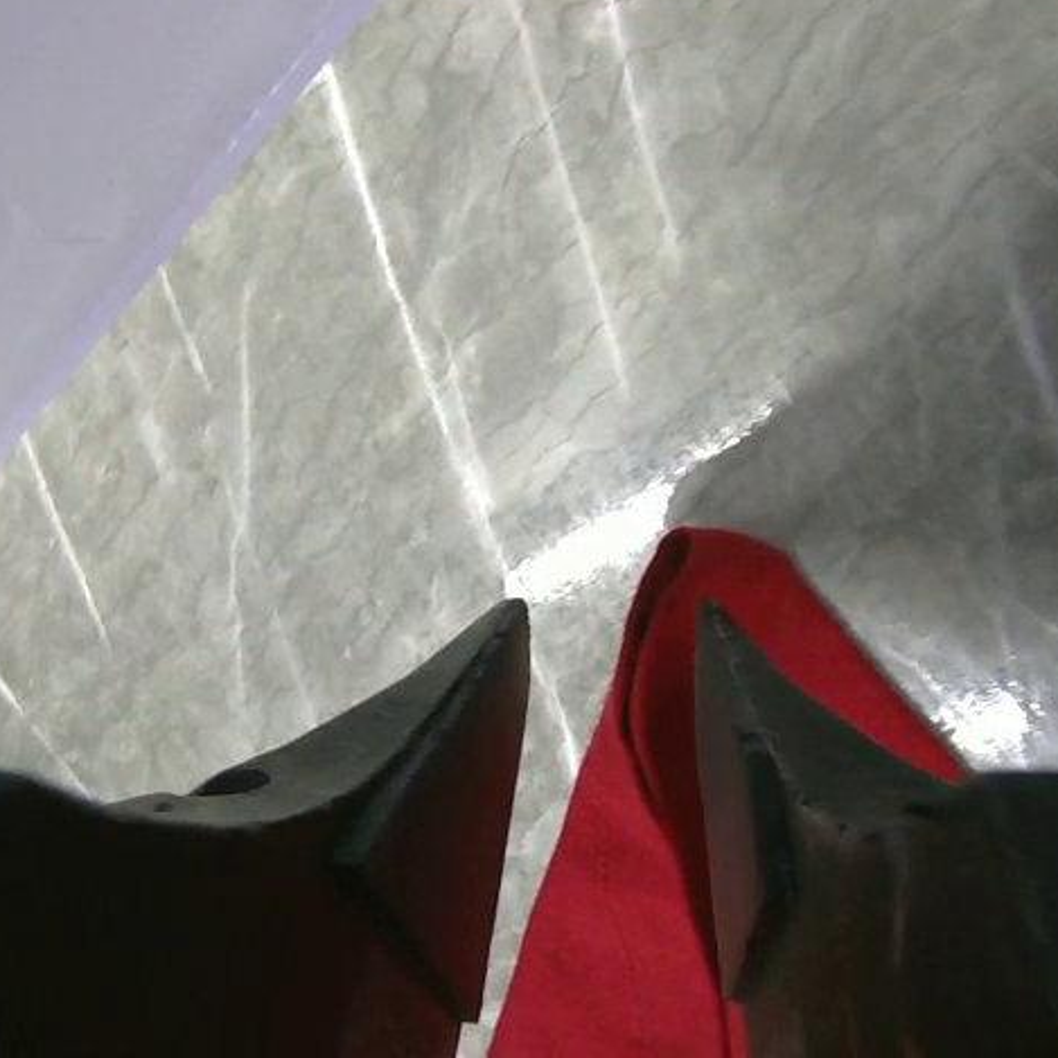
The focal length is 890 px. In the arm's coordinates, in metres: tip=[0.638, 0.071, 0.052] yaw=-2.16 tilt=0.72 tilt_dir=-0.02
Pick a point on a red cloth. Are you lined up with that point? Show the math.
Red cloth: pixel (614, 966)
Where the gripper would land, going straight down: (642, 596)
Offset right in the image ~ -0.014 m
Offset up in the image ~ -0.101 m
Image right, in the arm's axes = (cos(yaw), sin(yaw)) = (cos(-2.16), sin(-2.16)) = (-0.556, -0.831)
Image up, in the arm's axes = (-sin(yaw), cos(yaw)) = (0.831, -0.556)
Move = offset right * image right + offset up * image up = -0.014 * (-0.556, -0.831) + (-0.101) * (0.831, -0.556) = (-0.076, 0.068) m
New position = tip + move = (0.638, 0.071) + (-0.076, 0.068) = (0.562, 0.139) m
Distance to move = sqrt((-0.076)**2 + 0.068**2) = 0.102 m
Lined up (within 0.02 m)? 0.102 >= 0.02, so no
